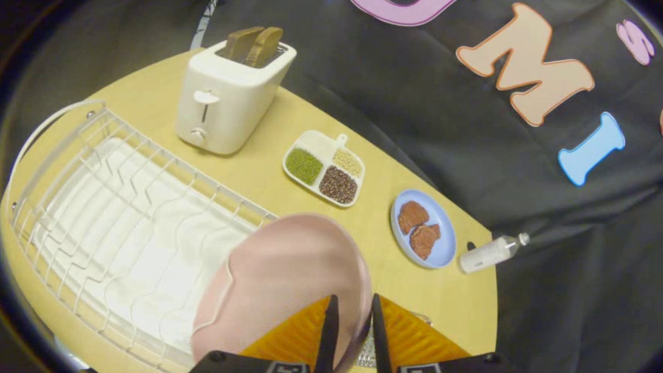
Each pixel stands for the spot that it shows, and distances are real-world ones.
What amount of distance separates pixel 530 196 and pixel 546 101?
1.268 feet

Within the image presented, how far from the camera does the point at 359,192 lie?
53.8cm

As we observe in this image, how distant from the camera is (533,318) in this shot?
1.983 ft

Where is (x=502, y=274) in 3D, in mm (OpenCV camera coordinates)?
(794, 467, 889)

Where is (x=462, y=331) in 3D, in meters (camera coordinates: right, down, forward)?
(0.300, 0.395, 0.432)

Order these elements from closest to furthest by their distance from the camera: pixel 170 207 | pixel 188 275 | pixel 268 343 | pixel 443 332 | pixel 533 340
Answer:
pixel 268 343
pixel 188 275
pixel 170 207
pixel 443 332
pixel 533 340

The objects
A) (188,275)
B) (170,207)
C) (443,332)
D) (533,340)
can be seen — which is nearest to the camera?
(188,275)

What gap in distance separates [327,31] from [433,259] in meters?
0.74

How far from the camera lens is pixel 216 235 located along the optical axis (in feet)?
1.07

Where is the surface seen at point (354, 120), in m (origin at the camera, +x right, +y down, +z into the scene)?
(0.067, -0.235, 0.745)

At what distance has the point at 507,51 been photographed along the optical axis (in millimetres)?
414

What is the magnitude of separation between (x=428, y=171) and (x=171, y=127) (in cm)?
73.5

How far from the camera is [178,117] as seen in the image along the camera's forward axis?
0.35 meters

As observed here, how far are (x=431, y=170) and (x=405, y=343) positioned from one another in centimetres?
74.9

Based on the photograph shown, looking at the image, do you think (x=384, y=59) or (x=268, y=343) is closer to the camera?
(x=268, y=343)

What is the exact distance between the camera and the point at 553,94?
418mm

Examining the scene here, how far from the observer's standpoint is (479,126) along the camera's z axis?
592 millimetres

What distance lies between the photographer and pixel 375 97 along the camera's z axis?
2.185 ft

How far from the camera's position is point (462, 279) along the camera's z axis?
523 millimetres

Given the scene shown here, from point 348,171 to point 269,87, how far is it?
270 millimetres

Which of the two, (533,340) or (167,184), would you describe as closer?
(167,184)

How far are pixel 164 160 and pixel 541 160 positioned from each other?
942 millimetres

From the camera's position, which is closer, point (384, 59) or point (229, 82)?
point (229, 82)
